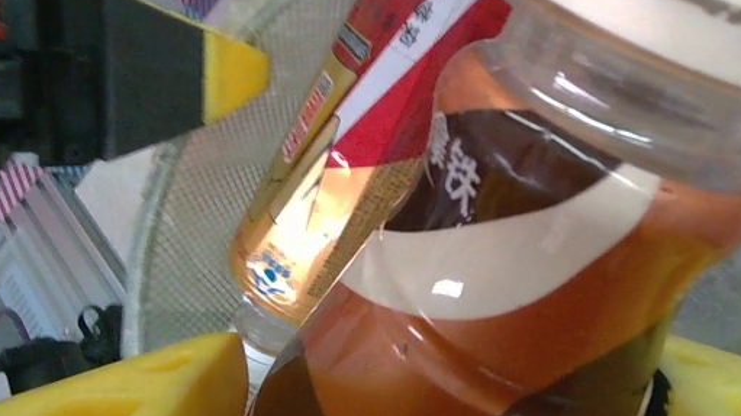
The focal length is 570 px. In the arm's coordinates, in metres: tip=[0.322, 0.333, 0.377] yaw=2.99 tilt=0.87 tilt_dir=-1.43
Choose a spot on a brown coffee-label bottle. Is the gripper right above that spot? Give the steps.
Brown coffee-label bottle: pixel (479, 354)
Spot straight below the gripper: (425, 360)
Error right in the image ≈ 0.016 m
Error up in the image ≈ 0.000 m
Image right, in the arm's axes = (cos(yaw), sin(yaw)) = (cos(2.99), sin(2.99)) = (-0.989, 0.151)
Image up, in the arm's axes = (-sin(yaw), cos(yaw)) = (-0.151, -0.989)
Move = error right × image right + error up × image up = 0.016 × (-0.989, 0.151) + 0.000 × (-0.151, -0.989) = (-0.016, 0.002) m
Goal = tip + move = (0.322, 0.333) + (-0.016, 0.002) = (0.306, 0.335) m
Length of the move = √((-0.016)² + 0.002²) = 0.016 m
Lined up (within 0.02 m)? 0.016 < 0.02, so yes
